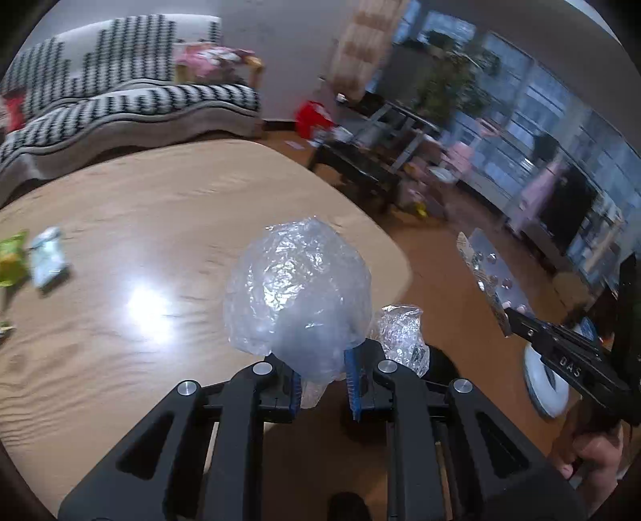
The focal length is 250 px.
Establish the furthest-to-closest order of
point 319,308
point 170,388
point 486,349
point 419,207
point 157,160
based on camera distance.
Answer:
point 419,207 → point 486,349 → point 157,160 → point 170,388 → point 319,308

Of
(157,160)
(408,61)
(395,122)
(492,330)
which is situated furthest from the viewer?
(408,61)

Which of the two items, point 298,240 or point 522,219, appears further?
point 522,219

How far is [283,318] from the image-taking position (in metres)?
0.087

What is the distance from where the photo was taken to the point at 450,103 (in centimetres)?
183.7

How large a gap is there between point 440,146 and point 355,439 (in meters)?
1.467

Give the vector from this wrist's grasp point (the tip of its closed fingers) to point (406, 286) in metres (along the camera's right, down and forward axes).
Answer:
(0.122, 0.003, 0.206)

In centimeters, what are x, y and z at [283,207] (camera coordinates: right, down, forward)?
(-6.0, -8.2, 37.4)

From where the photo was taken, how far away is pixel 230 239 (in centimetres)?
29.1

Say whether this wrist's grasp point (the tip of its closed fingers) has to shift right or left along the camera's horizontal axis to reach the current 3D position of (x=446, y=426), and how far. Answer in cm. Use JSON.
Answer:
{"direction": "right", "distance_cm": 4.0}

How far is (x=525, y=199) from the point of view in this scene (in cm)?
176.7

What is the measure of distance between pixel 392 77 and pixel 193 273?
109.18 inches

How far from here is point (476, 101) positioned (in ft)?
6.707

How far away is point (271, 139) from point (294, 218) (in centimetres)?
173.8

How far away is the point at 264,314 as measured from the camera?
0.090 m

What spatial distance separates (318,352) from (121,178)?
1.461 ft

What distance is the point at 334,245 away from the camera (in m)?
0.107

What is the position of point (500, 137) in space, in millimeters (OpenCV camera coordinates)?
(2317, -1582, 2266)

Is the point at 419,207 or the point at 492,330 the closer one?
the point at 492,330

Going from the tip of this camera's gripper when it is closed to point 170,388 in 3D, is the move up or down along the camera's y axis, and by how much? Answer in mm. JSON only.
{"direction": "down", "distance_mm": 70}

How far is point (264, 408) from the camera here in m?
0.065

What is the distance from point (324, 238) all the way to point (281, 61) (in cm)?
209.2

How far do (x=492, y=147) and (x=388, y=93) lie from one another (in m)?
1.601

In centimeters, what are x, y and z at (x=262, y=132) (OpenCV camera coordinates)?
(-50.8, -109.5, 187.5)

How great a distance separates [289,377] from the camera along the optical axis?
0.078m

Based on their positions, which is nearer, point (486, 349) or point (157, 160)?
point (157, 160)

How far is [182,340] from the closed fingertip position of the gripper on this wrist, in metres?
0.140
